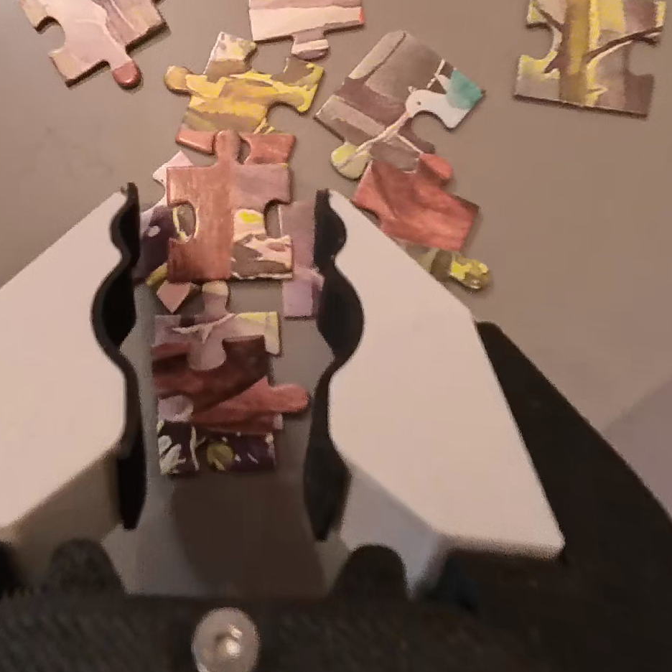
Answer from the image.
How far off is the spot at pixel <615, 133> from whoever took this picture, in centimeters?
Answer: 16.2
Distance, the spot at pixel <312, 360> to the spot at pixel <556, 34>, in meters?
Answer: 0.109
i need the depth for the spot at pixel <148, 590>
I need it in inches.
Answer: 6.3
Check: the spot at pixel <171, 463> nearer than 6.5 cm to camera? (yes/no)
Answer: No.
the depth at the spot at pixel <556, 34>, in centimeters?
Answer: 15.8
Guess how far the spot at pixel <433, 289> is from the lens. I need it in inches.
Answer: 4.1
